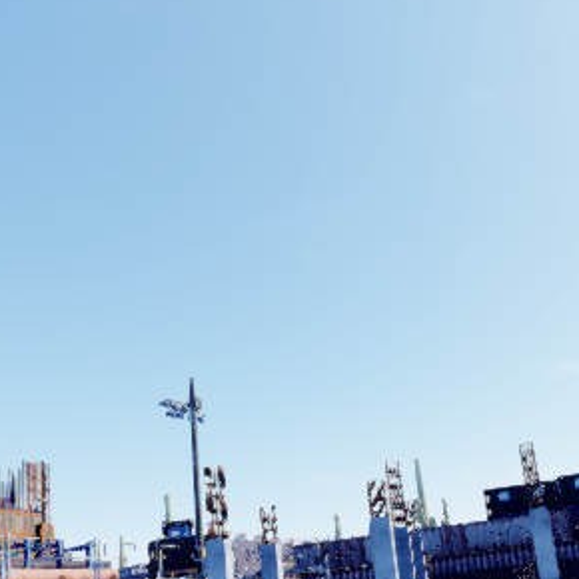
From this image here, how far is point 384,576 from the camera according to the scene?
54.5ft

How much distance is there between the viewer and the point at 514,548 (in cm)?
4156

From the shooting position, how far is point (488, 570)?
41406 mm

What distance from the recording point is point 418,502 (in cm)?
5684
